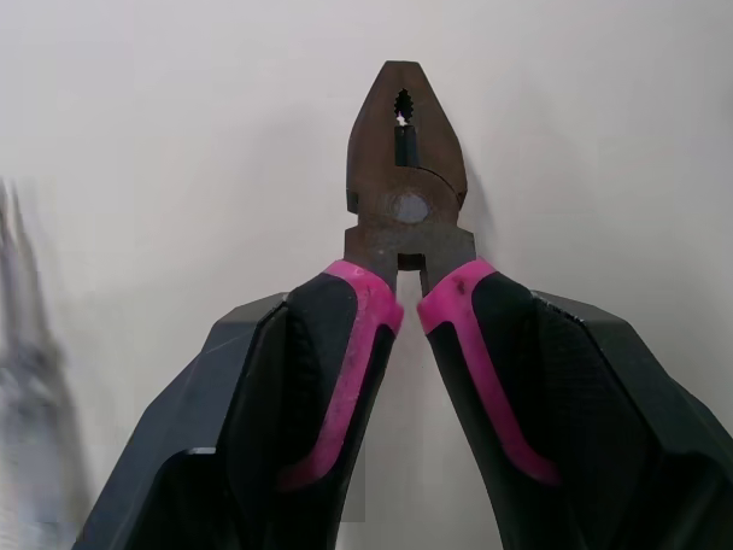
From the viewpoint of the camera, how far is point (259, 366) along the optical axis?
2.47 inches

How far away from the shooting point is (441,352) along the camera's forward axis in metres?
0.080

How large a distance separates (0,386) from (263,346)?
0.098 meters

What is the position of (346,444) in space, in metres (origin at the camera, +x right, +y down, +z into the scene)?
(-0.003, 0.024, 0.068)

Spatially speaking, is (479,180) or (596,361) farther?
(479,180)

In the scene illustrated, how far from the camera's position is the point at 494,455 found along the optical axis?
7.0 centimetres

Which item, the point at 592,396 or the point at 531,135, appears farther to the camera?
the point at 531,135

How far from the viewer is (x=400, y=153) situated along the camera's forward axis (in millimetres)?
101

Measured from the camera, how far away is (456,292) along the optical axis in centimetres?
8.0

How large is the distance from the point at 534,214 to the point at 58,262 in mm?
139

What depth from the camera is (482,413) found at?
0.071 metres

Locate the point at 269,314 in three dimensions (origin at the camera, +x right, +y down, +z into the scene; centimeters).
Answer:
(-1.5, 0.6, 7.1)

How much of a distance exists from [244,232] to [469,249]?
0.232 ft

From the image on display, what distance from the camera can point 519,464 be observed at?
0.068 m

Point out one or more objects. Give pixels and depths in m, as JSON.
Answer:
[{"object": "pink-and-black-handled pliers", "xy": [404, 223], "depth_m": 0.092}]

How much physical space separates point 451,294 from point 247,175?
86 millimetres

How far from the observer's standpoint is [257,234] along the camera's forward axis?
0.133 metres
